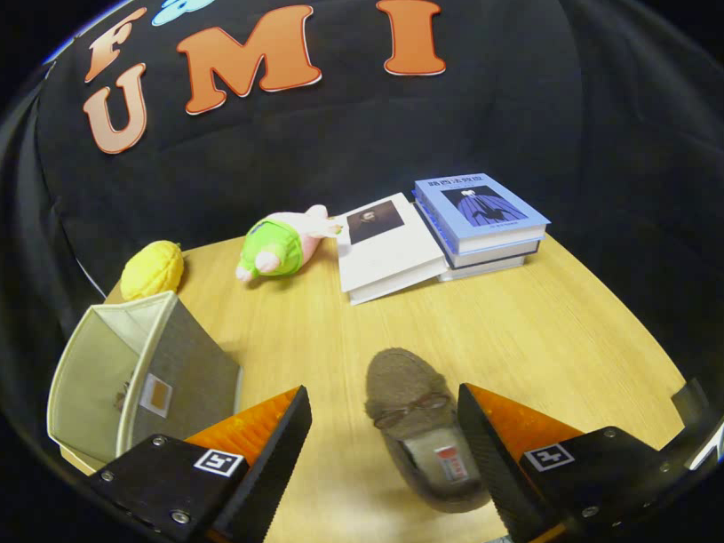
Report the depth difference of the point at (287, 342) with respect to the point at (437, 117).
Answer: -0.217 metres
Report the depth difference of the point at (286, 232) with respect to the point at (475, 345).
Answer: 0.129 metres
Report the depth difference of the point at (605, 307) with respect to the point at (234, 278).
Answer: -0.244 metres
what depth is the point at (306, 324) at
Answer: 0.434 metres
